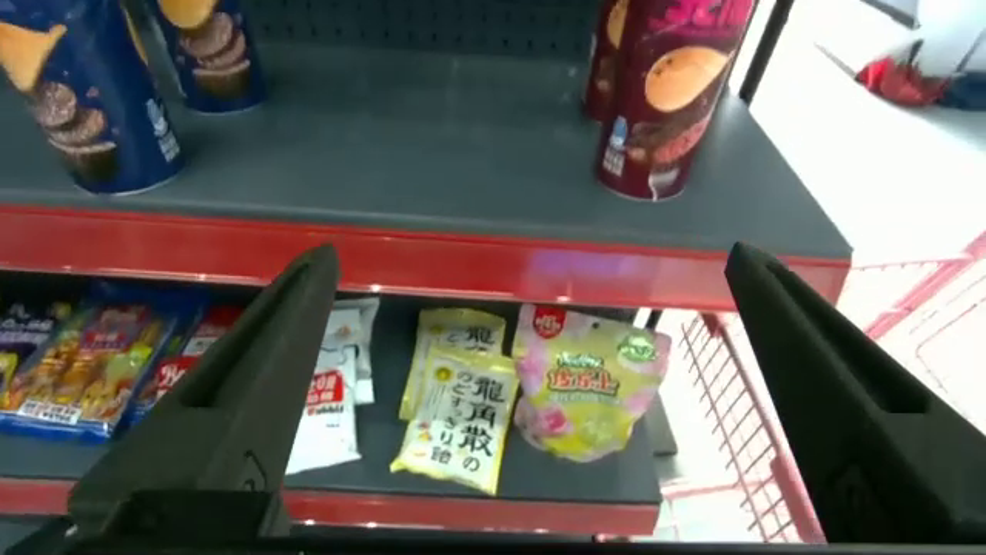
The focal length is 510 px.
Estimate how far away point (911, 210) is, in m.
2.262
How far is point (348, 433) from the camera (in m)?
0.626
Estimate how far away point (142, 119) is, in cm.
29.6
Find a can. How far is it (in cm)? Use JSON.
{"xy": [683, 33], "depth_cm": 27.2}
